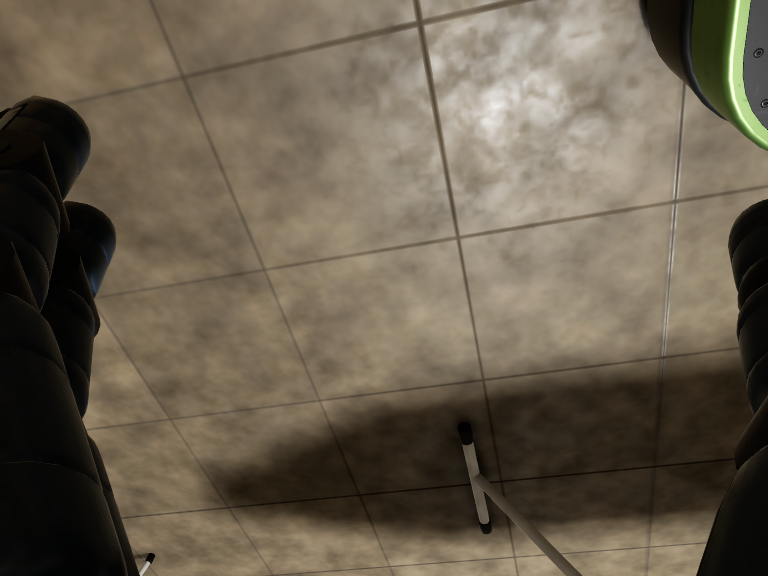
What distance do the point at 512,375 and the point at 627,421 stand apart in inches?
10.83

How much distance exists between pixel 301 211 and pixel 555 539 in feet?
3.521

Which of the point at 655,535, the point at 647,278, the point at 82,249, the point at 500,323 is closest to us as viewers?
the point at 82,249

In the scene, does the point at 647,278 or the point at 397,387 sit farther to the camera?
the point at 397,387

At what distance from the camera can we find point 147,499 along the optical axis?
1438mm

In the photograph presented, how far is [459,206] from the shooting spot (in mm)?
916

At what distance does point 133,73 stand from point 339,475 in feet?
3.050

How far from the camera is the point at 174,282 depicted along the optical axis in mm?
1030

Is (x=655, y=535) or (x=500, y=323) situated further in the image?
(x=655, y=535)

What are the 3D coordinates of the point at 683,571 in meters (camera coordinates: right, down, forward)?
(0.777, 0.735, 1.536)

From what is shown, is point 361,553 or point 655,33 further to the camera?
point 361,553

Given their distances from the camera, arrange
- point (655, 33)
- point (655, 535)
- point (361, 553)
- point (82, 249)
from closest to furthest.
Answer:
point (82, 249) < point (655, 33) < point (655, 535) < point (361, 553)

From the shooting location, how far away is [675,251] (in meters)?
0.949

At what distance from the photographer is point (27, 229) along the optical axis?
0.083m

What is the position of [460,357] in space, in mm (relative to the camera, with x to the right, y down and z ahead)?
(143, 130, 1109)

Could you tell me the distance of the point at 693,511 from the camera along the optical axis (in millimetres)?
1375

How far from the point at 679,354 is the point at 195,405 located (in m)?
0.948

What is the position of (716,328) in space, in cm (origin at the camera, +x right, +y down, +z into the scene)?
(58.5, 7.1, 104.2)

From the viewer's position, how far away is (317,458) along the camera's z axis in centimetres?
131.3

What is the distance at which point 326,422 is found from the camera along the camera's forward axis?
1238 mm

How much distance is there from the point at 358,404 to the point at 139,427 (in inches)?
19.05

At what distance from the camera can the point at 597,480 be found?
1319 millimetres

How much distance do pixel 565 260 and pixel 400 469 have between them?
2.068ft
